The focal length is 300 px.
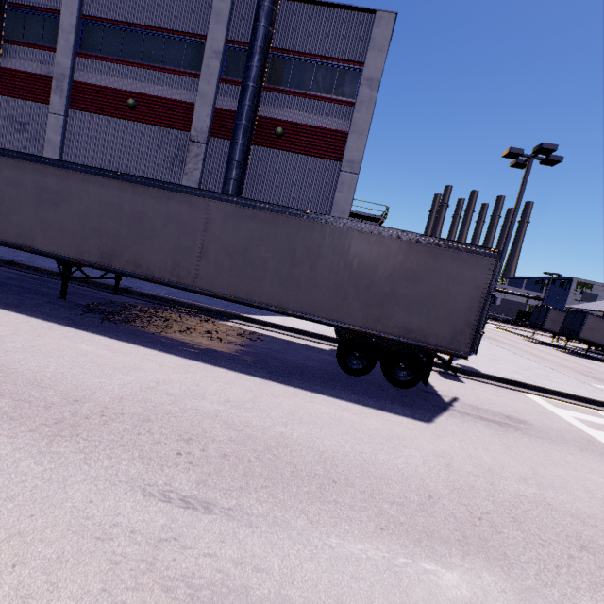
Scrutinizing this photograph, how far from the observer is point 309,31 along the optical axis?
14883 millimetres

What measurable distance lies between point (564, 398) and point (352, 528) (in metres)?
11.6

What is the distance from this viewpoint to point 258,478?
3.55m

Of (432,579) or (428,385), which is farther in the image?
(428,385)

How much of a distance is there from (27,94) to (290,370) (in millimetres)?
21592

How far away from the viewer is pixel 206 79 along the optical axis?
604 inches

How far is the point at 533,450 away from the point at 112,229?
11592 mm

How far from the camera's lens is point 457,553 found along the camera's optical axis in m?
3.12

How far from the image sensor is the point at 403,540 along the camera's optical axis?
3135 millimetres

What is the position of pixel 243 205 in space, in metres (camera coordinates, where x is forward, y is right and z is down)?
(8.16, -1.57, -2.62)

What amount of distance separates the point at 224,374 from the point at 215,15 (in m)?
18.2

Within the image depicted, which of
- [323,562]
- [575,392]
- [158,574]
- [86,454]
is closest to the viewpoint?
[158,574]

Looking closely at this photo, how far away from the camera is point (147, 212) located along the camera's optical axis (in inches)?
336

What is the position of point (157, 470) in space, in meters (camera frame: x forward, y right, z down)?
(3.33, -1.60, 1.86)

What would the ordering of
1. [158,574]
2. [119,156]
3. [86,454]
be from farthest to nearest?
[119,156]
[86,454]
[158,574]

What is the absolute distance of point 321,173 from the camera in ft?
50.6

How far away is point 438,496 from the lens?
3.95 m

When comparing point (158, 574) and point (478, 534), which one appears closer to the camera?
point (158, 574)

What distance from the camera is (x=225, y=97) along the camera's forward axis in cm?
1553

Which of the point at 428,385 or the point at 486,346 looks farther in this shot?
the point at 486,346

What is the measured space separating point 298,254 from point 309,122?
10602 mm

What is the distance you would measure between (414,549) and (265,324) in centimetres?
903

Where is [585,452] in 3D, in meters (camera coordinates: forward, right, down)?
(6.50, 6.10, 3.24)
